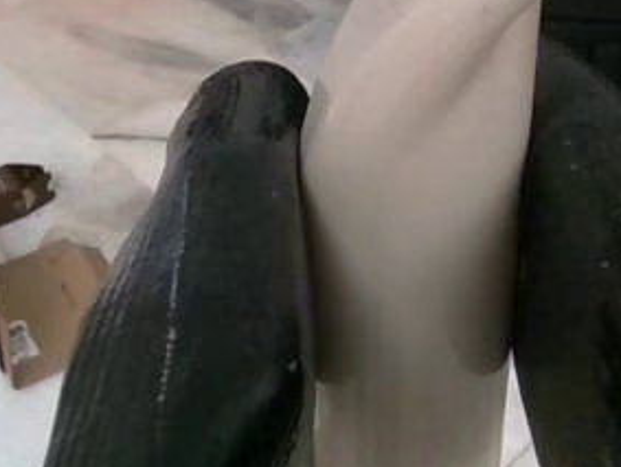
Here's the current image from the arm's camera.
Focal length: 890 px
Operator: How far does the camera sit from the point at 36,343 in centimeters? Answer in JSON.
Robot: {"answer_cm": 85.8}
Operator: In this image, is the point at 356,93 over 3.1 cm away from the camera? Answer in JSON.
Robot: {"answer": true}
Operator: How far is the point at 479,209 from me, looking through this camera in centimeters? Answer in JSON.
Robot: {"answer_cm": 6.9}
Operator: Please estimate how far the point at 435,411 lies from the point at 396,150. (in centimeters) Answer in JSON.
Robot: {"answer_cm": 3.1}
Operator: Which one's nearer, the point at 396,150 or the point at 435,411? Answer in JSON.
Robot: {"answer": "point at 396,150"}
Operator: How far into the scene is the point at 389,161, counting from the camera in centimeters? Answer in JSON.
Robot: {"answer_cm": 6.7}
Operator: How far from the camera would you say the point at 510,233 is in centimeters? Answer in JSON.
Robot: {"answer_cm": 7.3}
